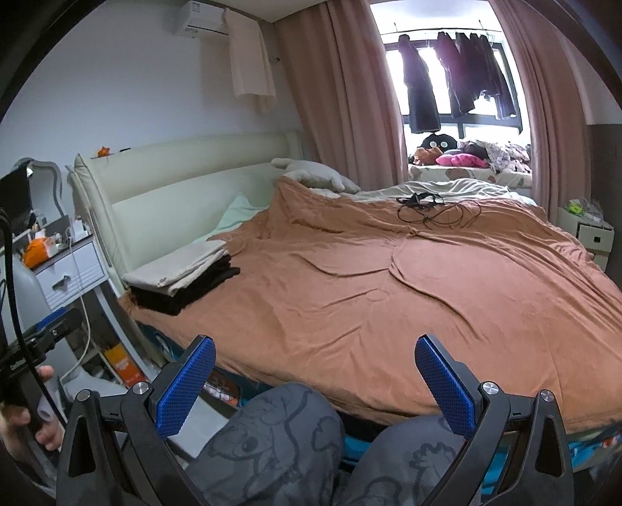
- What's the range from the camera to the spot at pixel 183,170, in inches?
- Close to 44.1 in.
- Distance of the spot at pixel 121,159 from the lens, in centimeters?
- Its depth is about 79.0 cm.
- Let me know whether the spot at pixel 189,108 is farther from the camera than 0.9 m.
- Yep
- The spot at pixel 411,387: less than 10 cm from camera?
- Nope
